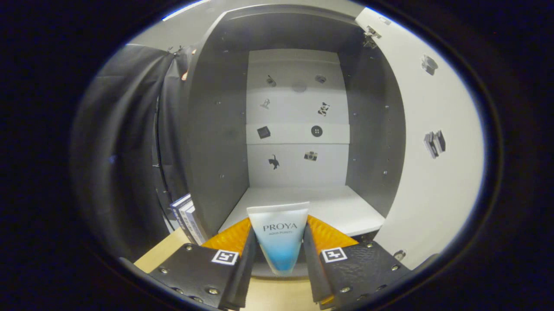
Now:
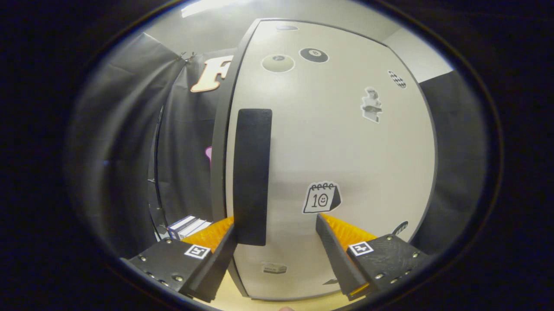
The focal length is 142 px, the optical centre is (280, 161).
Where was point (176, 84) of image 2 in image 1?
[168, 75]
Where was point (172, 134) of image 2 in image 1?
[170, 120]
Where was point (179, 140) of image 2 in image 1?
[177, 124]
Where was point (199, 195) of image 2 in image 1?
hidden
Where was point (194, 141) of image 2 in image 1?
hidden
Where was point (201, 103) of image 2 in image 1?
hidden
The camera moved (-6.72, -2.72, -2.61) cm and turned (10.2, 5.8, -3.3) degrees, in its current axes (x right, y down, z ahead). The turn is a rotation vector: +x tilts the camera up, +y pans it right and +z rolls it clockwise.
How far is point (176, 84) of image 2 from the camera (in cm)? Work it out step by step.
In image 1: (168, 75)
Lens distortion: too large to triangulate
Estimated depth ≈ 49.1 cm
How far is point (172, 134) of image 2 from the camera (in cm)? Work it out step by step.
In image 1: (170, 120)
Lens distortion: too large to triangulate
Estimated depth ≈ 49.9 cm
